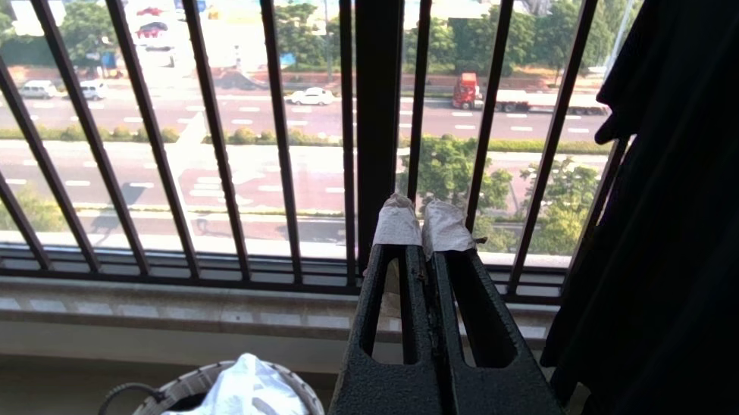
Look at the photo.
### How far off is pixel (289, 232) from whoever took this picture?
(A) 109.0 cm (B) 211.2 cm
A

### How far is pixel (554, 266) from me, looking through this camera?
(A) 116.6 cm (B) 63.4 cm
A

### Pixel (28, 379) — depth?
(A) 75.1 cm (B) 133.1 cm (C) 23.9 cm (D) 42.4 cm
B

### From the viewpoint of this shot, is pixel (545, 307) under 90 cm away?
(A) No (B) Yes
A

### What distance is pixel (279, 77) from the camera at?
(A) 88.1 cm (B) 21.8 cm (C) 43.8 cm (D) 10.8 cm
A

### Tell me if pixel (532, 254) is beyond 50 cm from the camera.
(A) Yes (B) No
A

